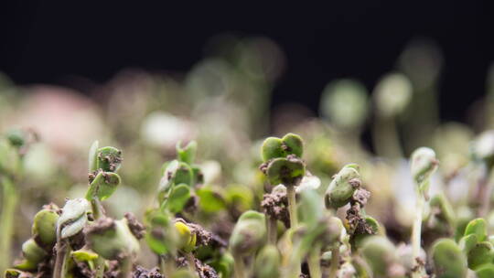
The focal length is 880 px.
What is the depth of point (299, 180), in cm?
21.1
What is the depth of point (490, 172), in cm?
27.4
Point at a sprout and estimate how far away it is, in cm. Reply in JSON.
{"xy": [284, 166], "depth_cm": 20.9}
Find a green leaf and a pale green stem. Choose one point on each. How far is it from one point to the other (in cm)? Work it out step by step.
Green leaf: pixel (342, 187), depth: about 20.9 cm
Pale green stem: pixel (292, 206), depth: about 21.2 cm
Difference across the image: about 1.3 cm
Depth difference = 21.2 - 20.9 = 0.3 cm
Distance = sqrt(difference across the image^2 + depth difference^2) = sqrt(1.3^2 + 0.3^2) = 1.3 cm
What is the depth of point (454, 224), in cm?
24.5
